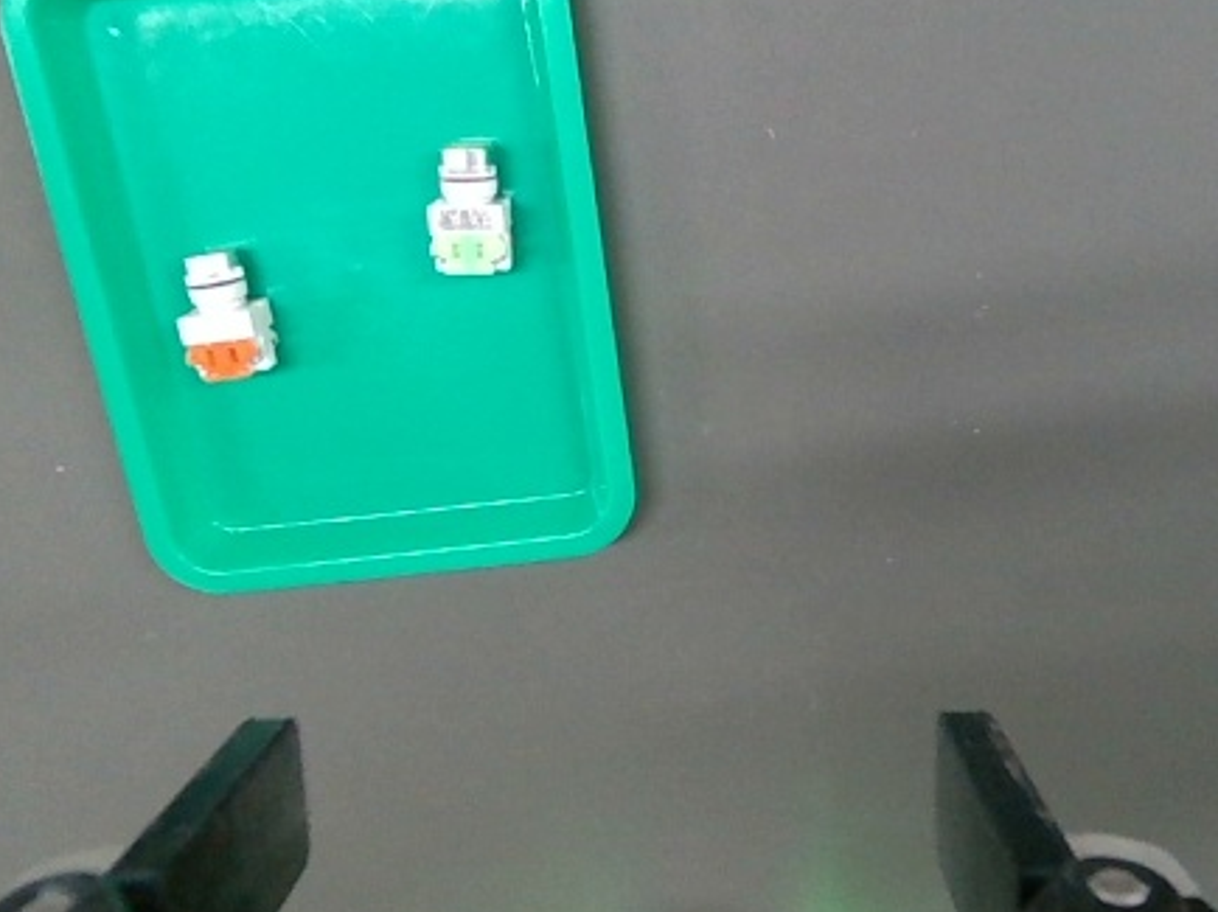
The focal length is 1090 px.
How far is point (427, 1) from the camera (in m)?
0.524
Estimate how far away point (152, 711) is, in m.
0.638
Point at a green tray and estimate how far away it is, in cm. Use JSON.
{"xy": [251, 85], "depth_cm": 53.4}
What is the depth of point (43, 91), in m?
0.505
